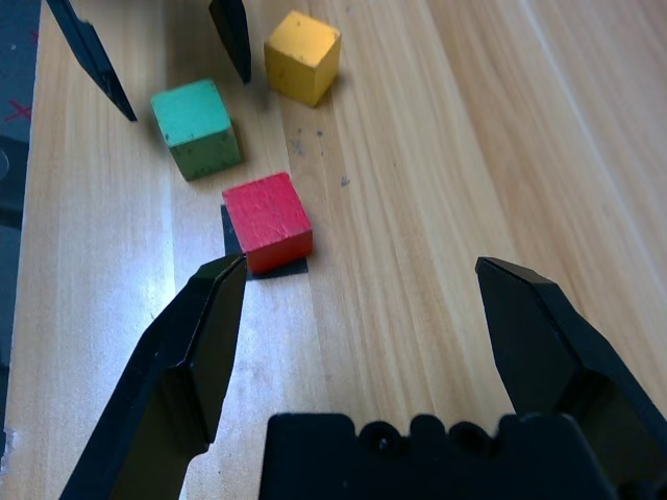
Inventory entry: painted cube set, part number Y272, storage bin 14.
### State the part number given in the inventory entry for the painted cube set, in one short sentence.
The part number is Y272.

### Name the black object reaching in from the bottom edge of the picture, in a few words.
A gripper with two jaws

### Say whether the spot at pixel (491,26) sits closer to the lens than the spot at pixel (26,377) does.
Nope.

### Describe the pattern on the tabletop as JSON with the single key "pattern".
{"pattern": "wood grain"}

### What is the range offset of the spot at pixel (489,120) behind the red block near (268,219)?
About 8 cm.

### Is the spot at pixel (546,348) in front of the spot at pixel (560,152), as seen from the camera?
Yep.

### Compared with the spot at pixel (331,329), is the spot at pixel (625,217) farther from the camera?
Yep.

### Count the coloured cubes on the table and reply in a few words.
Three cubes

